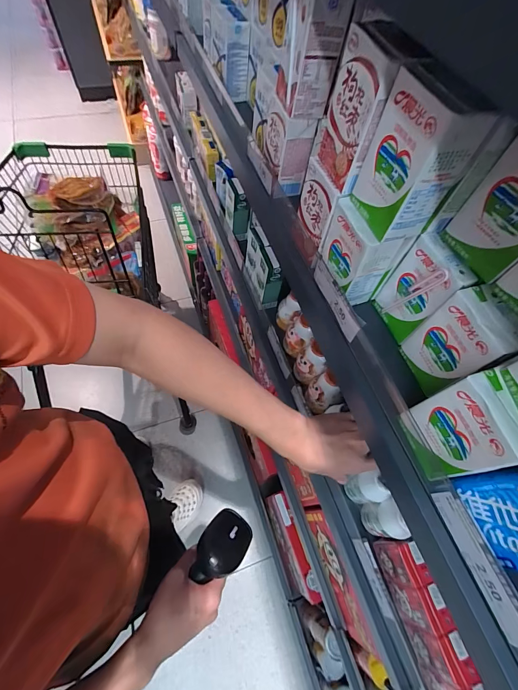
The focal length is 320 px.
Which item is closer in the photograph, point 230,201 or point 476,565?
point 476,565

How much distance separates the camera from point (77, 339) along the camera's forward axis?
0.843 feet

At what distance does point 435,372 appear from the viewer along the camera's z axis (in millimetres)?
315

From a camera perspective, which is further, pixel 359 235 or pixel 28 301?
pixel 359 235

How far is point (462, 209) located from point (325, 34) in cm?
22.0

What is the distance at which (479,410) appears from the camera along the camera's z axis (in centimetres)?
23.2

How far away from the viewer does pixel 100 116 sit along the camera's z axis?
7.282 feet

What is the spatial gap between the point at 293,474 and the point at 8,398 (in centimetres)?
65.3

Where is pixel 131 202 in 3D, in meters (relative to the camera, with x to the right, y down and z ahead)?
(-0.453, -0.506, 1.135)

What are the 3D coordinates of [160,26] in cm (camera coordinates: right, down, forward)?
(-34.0, -109.6, 110.4)

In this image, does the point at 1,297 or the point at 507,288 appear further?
the point at 507,288

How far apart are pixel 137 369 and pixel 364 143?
0.293 m

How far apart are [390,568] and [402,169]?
0.514m

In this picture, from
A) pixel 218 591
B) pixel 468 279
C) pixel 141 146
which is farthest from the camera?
pixel 141 146

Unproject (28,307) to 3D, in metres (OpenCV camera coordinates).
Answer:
(-0.167, -0.027, 0.231)

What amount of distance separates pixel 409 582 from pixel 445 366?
0.322m

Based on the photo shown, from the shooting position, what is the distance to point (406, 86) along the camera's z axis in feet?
0.736

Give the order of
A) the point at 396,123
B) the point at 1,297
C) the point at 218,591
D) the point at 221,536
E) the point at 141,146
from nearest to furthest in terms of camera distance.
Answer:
the point at 1,297 → the point at 396,123 → the point at 218,591 → the point at 221,536 → the point at 141,146

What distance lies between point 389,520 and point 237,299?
0.735 metres

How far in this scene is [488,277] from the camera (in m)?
0.274

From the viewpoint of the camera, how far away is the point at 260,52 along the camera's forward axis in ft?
1.659

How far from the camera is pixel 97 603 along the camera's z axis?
12.66 inches

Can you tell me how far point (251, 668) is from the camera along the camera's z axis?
1007 millimetres
